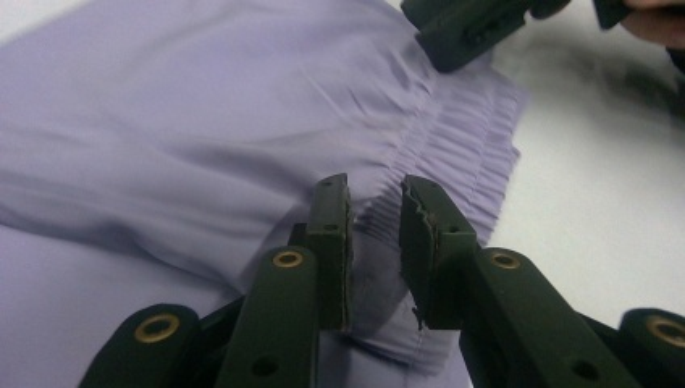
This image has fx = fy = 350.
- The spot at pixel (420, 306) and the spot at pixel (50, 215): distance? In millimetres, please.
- 105 millimetres
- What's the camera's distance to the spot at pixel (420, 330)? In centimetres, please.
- 9.7 centimetres
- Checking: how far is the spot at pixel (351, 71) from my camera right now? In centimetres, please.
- 17.1 centimetres
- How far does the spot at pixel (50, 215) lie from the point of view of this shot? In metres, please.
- 0.100 metres
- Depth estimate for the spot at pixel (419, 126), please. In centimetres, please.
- 16.1 centimetres
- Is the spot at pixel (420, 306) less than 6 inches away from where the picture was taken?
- yes
